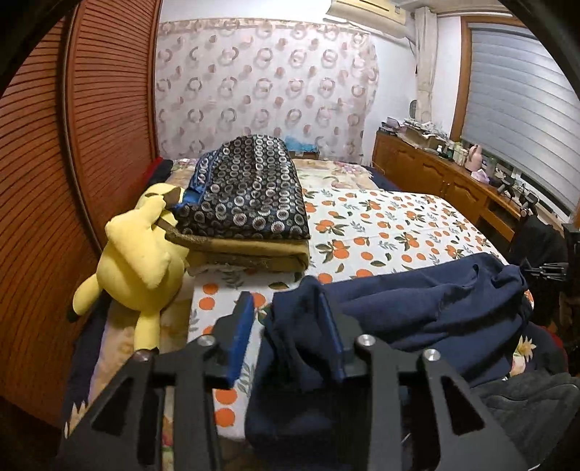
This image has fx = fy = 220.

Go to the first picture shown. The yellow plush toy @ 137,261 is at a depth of 0.37 m.
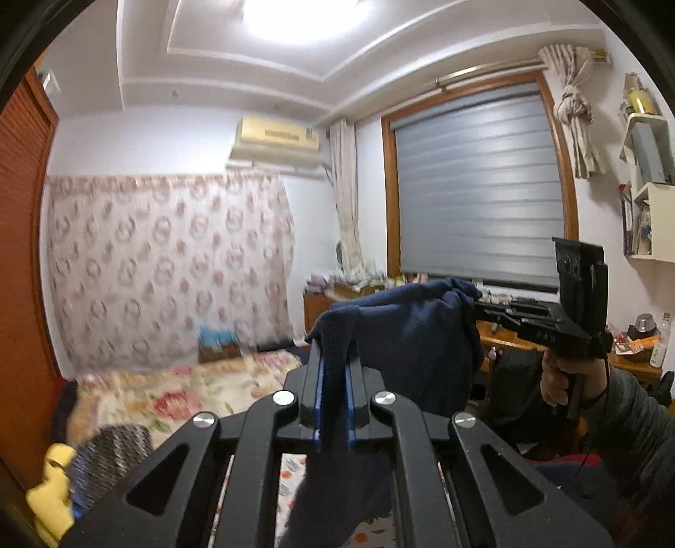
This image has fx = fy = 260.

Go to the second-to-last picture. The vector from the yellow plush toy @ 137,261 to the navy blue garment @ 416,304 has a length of 0.48 m.
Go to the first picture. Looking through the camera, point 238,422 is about 0.15 m away.
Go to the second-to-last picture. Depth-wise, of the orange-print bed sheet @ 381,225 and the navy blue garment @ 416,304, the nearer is the navy blue garment.
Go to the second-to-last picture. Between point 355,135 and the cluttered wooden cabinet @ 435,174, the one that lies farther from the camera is point 355,135.
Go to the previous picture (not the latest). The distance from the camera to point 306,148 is 2.03 m.
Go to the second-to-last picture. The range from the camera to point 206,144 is 1.91 m.
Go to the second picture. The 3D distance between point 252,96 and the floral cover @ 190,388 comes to 2.24 m.
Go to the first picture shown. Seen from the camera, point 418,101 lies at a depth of 1.69 m.
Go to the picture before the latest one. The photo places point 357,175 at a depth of 1.44 m.
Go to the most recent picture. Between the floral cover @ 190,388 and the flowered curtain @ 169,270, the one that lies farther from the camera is the flowered curtain.
